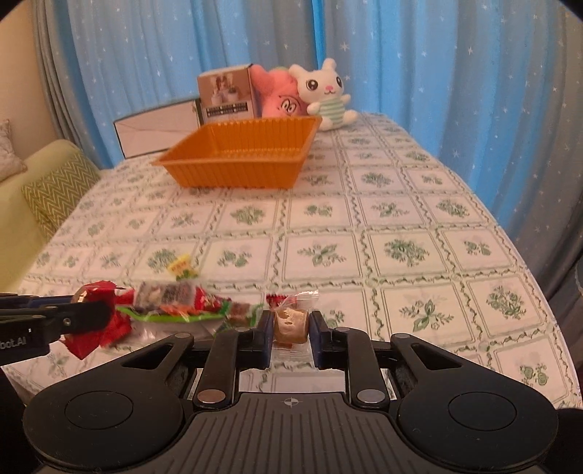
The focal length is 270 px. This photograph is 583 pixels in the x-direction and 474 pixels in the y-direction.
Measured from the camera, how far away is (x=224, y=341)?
8.4cm

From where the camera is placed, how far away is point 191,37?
0.732 meters

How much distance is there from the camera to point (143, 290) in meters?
0.268

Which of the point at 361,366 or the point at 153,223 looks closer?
the point at 361,366

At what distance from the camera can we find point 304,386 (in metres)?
0.201

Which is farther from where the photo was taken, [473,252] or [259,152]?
[259,152]

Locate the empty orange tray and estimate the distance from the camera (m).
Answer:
(233, 171), 0.409 m

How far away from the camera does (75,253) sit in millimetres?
366

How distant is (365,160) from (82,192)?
1.288 meters

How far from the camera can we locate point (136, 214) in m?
0.428

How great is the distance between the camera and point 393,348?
0.083 m

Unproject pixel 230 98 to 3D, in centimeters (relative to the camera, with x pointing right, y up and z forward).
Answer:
(-15.2, 38.5, 59.7)

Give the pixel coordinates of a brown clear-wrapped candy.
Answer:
[290,321]

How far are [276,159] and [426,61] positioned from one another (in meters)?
0.701

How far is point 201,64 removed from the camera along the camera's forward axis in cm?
82.2

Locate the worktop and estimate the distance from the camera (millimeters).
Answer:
(401, 226), 335 millimeters

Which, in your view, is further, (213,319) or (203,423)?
(213,319)

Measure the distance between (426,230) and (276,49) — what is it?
780mm

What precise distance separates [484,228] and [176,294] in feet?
1.314

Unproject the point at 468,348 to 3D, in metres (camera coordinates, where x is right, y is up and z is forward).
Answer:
(0.161, -0.087, 0.199)
